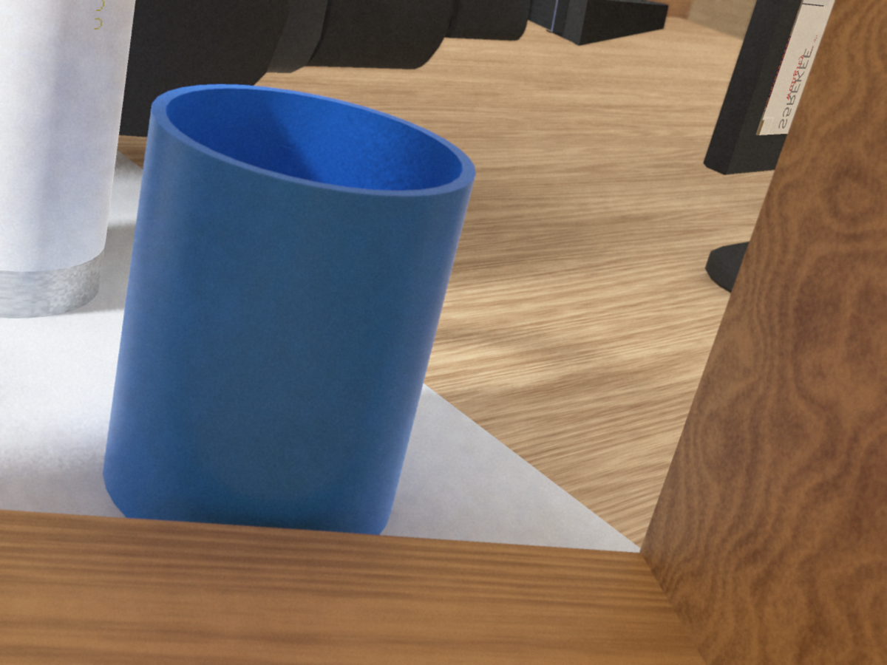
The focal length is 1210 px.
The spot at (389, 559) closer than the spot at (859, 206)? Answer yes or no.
No
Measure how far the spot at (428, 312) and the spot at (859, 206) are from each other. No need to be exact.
4 in
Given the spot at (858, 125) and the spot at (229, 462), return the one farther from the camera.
The spot at (229, 462)
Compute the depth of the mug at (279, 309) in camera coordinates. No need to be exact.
10 in
